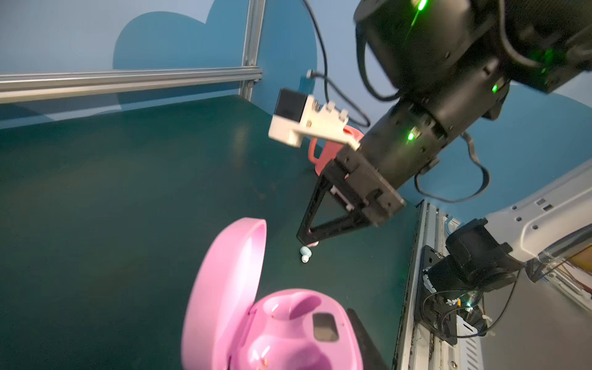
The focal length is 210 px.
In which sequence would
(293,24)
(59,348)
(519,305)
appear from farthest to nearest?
(293,24) > (519,305) > (59,348)

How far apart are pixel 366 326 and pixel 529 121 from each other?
614 millimetres

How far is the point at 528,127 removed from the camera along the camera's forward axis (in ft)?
1.427

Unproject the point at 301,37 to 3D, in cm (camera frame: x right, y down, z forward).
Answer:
(2.7, -43.1, 58.4)

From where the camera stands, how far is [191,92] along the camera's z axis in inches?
22.65

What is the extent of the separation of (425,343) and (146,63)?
0.752 m

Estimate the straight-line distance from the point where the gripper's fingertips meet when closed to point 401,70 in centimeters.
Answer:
15.8

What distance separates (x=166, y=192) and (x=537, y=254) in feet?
1.826

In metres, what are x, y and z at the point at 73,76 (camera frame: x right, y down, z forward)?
(-0.389, -0.209, 0.370)

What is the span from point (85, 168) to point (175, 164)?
0.130m

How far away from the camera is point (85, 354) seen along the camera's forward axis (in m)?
0.203

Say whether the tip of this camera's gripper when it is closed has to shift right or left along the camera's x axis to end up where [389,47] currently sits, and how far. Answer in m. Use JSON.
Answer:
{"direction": "right", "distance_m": 0.061}

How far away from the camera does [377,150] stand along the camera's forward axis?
0.562 ft

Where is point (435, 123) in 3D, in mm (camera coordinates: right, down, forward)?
(108, -55, 156)

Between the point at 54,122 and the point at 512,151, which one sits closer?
the point at 54,122

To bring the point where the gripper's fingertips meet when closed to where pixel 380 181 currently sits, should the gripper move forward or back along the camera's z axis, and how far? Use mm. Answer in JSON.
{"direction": "forward", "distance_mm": 64}

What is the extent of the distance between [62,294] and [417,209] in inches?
28.37

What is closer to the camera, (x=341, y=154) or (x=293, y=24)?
(x=341, y=154)

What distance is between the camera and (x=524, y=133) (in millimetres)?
442

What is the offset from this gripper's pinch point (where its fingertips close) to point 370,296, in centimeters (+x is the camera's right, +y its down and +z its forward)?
(13.5, 10.3, 25.9)

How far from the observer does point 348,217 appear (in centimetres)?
19.0

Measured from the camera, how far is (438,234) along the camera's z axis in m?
0.506

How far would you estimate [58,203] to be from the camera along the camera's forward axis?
28.8 centimetres

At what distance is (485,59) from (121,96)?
1.994ft

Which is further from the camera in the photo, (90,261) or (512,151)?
(512,151)

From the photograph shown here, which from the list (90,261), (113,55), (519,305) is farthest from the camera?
(519,305)

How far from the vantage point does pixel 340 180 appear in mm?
180
